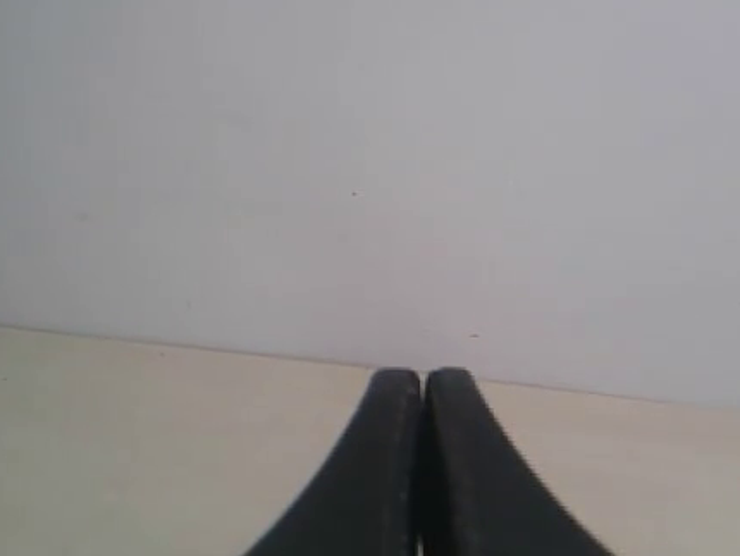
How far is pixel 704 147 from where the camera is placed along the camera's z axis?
0.532 metres

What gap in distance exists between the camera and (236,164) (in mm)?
645

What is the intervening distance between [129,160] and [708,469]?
0.484m

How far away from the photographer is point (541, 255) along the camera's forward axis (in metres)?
0.612

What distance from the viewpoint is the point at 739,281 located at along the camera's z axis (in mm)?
578

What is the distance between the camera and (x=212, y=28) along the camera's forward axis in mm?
588

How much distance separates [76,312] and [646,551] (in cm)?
51.5

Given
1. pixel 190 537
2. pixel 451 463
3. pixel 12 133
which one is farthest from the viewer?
pixel 12 133

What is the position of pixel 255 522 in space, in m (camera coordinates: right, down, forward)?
(-0.075, 0.161, 0.593)

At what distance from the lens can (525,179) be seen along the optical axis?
58.2cm

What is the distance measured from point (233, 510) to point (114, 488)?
0.092 metres

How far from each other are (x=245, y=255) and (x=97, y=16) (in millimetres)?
212

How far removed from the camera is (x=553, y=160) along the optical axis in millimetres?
567

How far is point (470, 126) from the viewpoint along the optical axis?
572mm

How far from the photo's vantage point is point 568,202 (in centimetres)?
58.2

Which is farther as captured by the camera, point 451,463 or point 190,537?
point 190,537

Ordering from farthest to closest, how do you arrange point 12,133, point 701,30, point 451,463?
point 12,133 → point 701,30 → point 451,463

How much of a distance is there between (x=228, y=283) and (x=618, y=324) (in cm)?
31.5

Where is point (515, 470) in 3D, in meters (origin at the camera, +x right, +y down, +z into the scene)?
(0.015, 0.020, 0.090)

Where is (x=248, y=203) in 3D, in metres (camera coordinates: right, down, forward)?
(-0.094, -0.058, 0.662)

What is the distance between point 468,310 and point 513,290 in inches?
1.64

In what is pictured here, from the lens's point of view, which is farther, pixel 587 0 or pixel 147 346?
pixel 147 346
